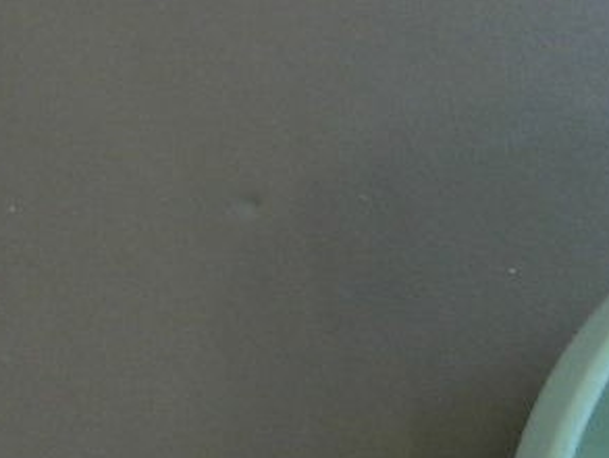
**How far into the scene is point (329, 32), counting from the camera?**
18.8 centimetres

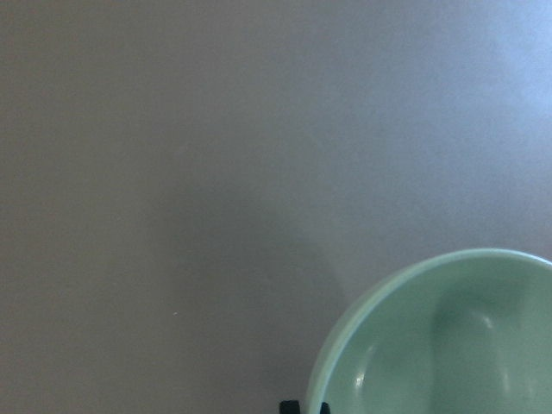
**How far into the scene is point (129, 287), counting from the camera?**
19.8 centimetres

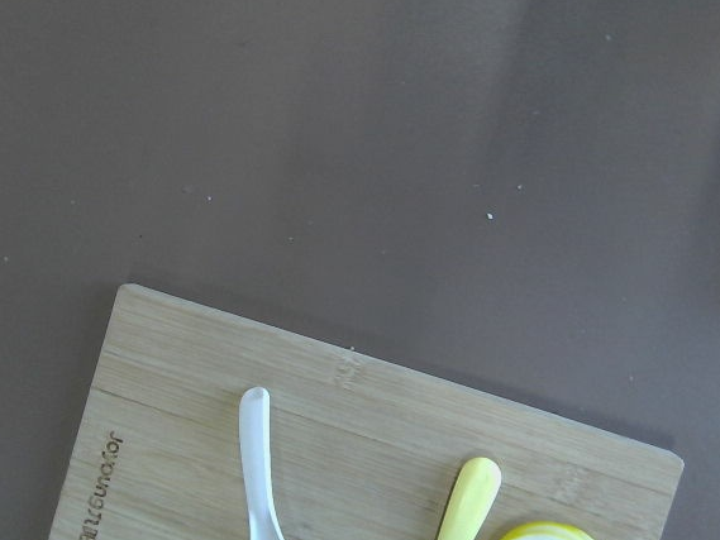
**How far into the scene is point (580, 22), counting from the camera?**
33.3 centimetres

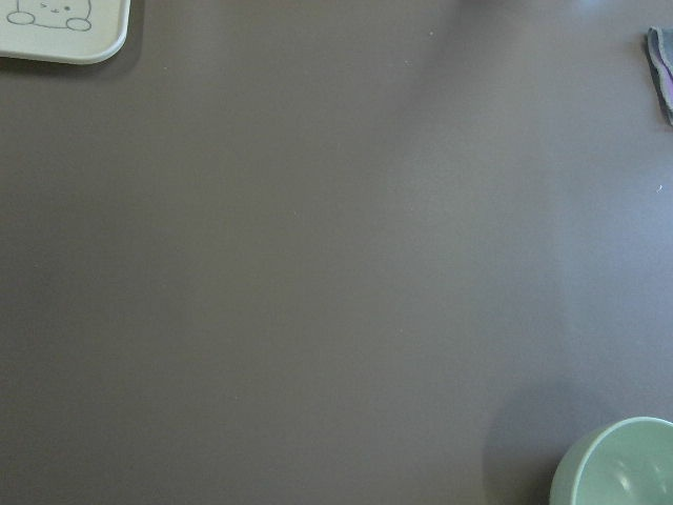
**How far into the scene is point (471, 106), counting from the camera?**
44.7 centimetres

